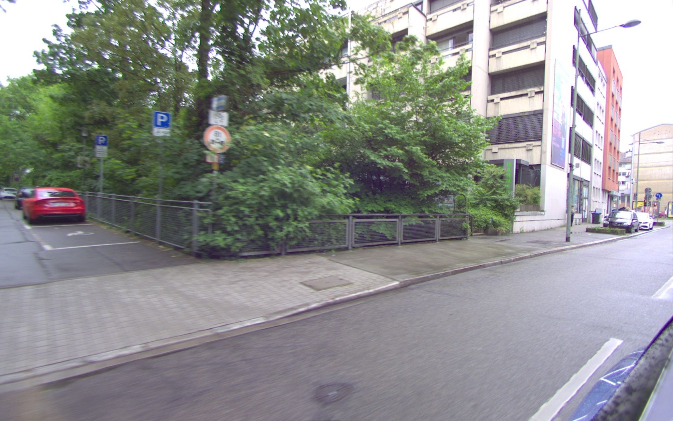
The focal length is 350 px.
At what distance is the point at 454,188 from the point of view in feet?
42.1

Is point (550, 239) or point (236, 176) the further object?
point (550, 239)

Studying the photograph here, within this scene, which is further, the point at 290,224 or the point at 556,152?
the point at 556,152

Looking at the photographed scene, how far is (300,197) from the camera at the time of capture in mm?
8409

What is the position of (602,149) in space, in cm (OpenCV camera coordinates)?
(2850, -575, 3665)

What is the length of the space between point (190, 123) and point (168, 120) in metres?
1.64

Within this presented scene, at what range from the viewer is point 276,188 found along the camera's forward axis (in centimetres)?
785

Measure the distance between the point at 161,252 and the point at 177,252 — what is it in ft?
1.37

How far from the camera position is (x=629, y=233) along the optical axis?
21.1m

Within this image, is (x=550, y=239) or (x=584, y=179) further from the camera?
(x=584, y=179)

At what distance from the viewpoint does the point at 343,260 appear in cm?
819

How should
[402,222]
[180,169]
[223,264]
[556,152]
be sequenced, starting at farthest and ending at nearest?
[556,152] > [402,222] > [180,169] > [223,264]

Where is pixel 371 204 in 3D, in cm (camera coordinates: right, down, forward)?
(147, -6, 1315)

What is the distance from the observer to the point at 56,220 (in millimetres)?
15059

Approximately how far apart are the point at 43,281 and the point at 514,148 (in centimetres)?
2544

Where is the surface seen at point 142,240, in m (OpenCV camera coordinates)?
(-5.45, 0.95, 10.00)

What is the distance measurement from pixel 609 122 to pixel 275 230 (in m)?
45.1

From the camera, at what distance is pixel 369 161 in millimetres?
14308

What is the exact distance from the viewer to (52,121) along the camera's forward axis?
80.5 feet

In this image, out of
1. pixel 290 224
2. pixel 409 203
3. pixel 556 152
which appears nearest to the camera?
pixel 290 224

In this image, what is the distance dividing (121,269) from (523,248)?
1163 centimetres

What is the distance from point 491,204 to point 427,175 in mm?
6153

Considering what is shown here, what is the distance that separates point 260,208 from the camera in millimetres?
8199
